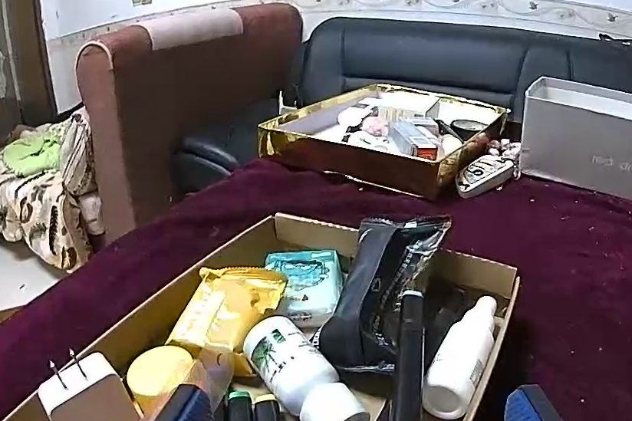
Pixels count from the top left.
I'm wondering whether the white plastic bottle at pixel column 449, row 385 is less wide than 1.1 cm.
Answer:
No
Give the 3D distance separating the white plastic bottle at pixel column 449, row 385 and the cardboard tray at pixel column 292, row 139. Measure in centimetres. Number only.
Answer:
36.5
which is nearer, the white plastic bottle at pixel column 449, row 385 or the cardboard tray at pixel column 292, row 139
Answer:
white plastic bottle
